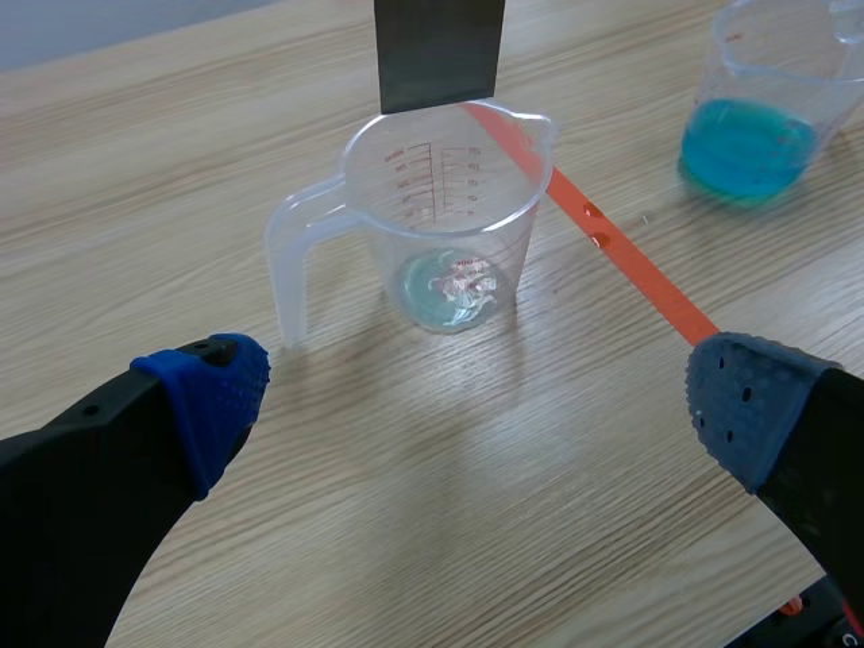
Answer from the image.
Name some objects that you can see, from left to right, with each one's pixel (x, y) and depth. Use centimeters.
- clear plastic measuring cup: [444, 213]; 30.8 cm
- orange tape strip: [644, 274]; 30.5 cm
- clear plastic measuring cup: [782, 78]; 26.8 cm

